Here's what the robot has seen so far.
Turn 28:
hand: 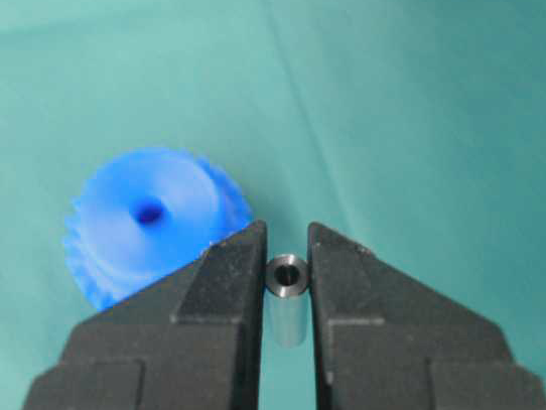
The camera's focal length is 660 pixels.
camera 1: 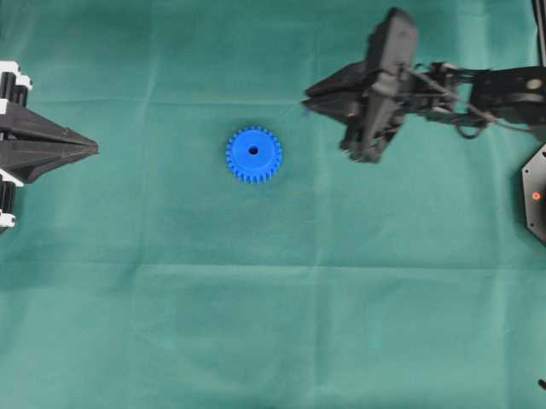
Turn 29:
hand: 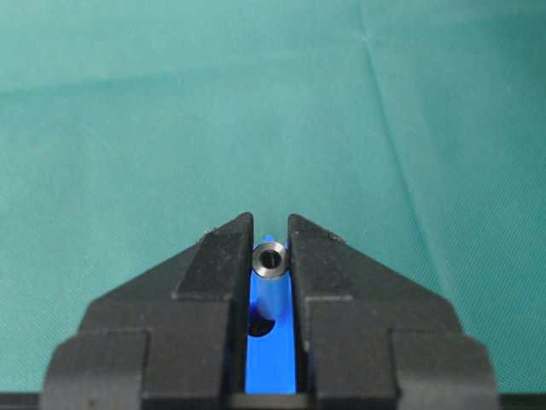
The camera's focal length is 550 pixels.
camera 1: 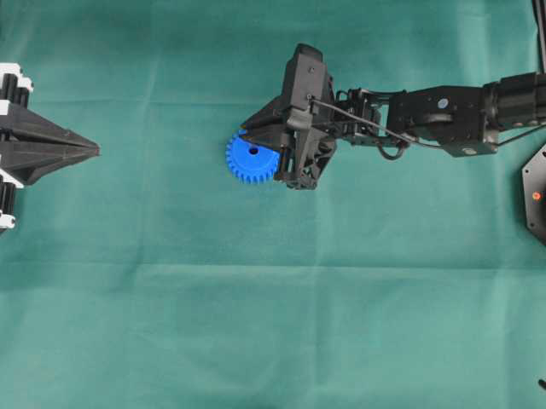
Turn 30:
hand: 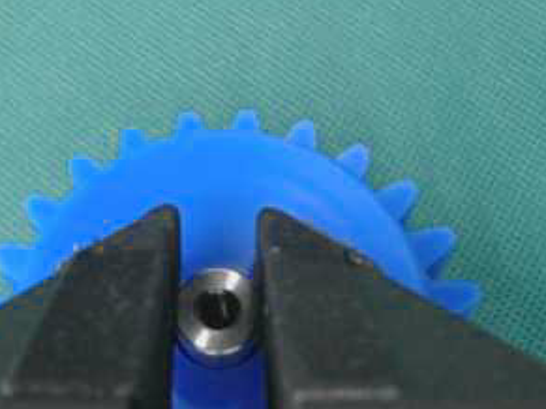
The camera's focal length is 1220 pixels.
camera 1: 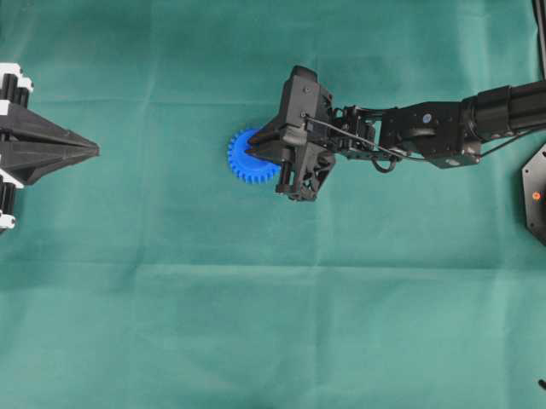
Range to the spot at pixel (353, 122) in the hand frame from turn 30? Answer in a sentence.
The camera sees the spot at pixel (353, 122) in the hand frame from turn 30 at a depth of 22.8 centimeters.
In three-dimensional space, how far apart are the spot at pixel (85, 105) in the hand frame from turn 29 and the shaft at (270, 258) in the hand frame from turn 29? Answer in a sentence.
The spot at pixel (85, 105) in the hand frame from turn 29 and the shaft at (270, 258) in the hand frame from turn 29 are 19.7 centimeters apart.
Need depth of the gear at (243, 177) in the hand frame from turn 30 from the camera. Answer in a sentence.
The scene depth at the gear at (243, 177) in the hand frame from turn 30 is 17.4 centimeters.
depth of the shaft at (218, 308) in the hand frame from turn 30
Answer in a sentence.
From where the picture was taken, the shaft at (218, 308) in the hand frame from turn 30 is about 15.4 centimeters away.
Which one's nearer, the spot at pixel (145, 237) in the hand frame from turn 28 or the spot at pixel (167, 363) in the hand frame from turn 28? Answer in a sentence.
Between the spot at pixel (167, 363) in the hand frame from turn 28 and the spot at pixel (145, 237) in the hand frame from turn 28, the nearer to the camera turns out to be the spot at pixel (167, 363) in the hand frame from turn 28.
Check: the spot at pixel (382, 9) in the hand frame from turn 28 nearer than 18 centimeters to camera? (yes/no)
no
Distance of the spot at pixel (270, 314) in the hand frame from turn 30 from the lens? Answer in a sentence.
The spot at pixel (270, 314) in the hand frame from turn 30 lies at roughly 12.6 centimeters from the camera.
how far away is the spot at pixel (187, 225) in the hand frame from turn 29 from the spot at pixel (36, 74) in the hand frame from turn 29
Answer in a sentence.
The Euclidean distance from the spot at pixel (36, 74) in the hand frame from turn 29 to the spot at pixel (187, 225) in the hand frame from turn 29 measures 13.1 centimeters.
